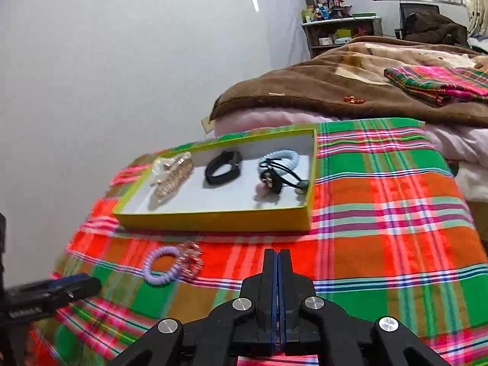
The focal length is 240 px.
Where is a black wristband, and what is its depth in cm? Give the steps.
Position in the image: (236, 158)
Opposite edges: (204, 175), (241, 160)
Size in pixels = sqrt((241 - 204)^2 + (175 - 160)^2) = 40 px
Physical size: about 5.8 cm
Depth = focal length * physical size / size in pixels = 240 * 5.8 / 40 = 34.8 cm
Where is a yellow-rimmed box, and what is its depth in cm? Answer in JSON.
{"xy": [283, 210], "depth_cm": 20.7}
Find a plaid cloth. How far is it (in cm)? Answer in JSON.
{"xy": [392, 243], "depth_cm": 18.2}
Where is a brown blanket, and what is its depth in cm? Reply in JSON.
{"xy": [317, 85], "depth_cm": 56.5}
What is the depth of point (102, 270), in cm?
24.6
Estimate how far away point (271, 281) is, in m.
0.09
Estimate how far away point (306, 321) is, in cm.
7.3
